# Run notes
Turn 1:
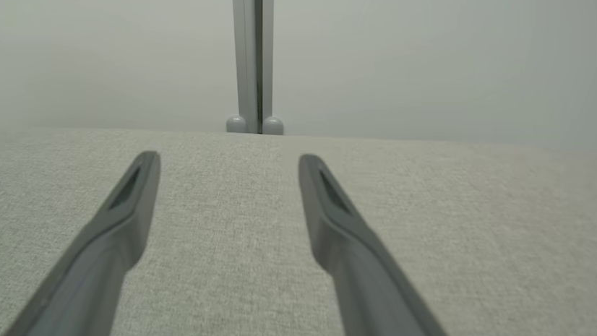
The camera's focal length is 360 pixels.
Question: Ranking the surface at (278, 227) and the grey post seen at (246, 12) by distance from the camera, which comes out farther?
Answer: The grey post seen at (246, 12) sits farther back.

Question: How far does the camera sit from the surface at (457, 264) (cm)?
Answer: Close to 23 cm.

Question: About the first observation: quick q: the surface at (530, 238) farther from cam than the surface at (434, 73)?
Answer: Nope.

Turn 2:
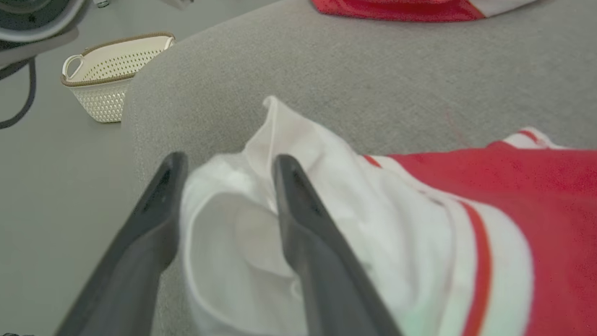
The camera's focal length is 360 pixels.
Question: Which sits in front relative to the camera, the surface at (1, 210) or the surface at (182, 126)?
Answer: Pretty sure it's the surface at (182, 126).

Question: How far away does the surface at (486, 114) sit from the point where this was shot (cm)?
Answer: Maybe 21 cm.

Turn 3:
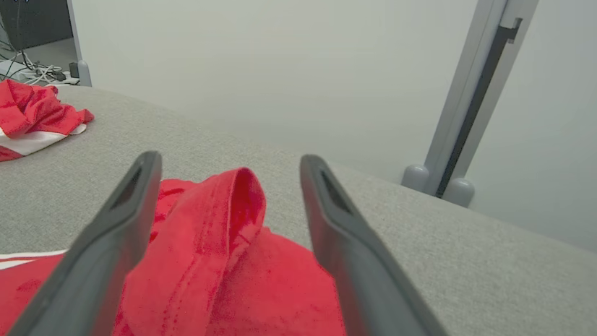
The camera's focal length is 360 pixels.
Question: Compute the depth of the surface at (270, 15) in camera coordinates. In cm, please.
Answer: It's about 64 cm away.

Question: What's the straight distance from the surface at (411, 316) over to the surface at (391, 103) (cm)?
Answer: Somewhere around 59 cm.

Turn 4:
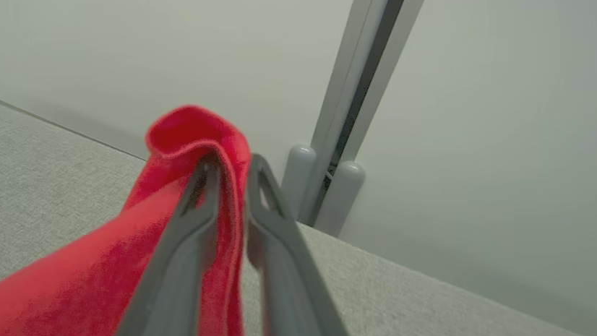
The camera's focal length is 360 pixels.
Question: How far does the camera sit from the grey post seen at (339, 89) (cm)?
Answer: 45 cm from the camera.

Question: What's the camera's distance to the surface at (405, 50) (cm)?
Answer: Around 40 cm.

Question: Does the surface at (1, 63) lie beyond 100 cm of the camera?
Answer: Nope.

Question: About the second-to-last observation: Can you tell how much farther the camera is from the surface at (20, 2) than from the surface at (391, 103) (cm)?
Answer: About 91 cm further away.

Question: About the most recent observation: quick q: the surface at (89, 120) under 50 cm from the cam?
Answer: Nope.

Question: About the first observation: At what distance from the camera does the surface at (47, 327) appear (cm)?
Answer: Close to 5 cm.

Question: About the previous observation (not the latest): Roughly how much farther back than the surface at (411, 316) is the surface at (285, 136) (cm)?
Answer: It's 69 cm farther away.

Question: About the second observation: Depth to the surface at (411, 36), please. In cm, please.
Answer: The surface at (411, 36) sits about 28 cm away.

